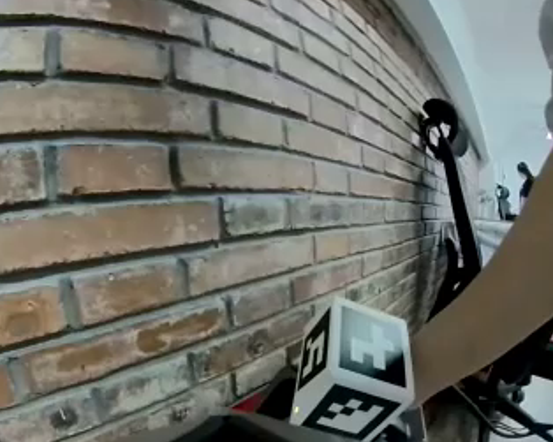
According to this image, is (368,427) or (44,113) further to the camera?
(44,113)

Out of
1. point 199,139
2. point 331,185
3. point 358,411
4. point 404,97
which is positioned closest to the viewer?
point 358,411

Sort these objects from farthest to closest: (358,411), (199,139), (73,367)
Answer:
(199,139) > (73,367) > (358,411)

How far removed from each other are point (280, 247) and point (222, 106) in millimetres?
204

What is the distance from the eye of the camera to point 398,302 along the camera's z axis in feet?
2.669

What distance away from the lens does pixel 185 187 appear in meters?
0.280

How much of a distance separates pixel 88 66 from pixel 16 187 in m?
0.133

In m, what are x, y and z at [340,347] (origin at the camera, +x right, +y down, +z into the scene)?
(0.044, 0.078, 0.158)

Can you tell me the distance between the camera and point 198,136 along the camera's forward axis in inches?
11.57

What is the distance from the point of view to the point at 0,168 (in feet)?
0.489

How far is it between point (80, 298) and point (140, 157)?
14.9 centimetres

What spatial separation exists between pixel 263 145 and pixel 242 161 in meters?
0.046

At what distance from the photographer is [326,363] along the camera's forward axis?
150 mm

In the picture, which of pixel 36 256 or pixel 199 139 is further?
pixel 199 139

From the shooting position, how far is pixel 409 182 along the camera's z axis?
0.827m

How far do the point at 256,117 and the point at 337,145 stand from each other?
0.662ft

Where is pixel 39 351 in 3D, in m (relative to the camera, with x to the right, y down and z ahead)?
(-0.207, 0.106, 0.155)

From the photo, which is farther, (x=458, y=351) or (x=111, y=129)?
(x=111, y=129)

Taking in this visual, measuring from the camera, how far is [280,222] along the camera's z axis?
39.2 centimetres

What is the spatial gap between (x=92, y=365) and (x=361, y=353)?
0.242 meters

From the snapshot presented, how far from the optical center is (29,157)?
6.58 inches

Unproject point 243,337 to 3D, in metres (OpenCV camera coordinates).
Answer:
(-0.041, 0.158, 0.337)

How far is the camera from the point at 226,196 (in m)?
0.320
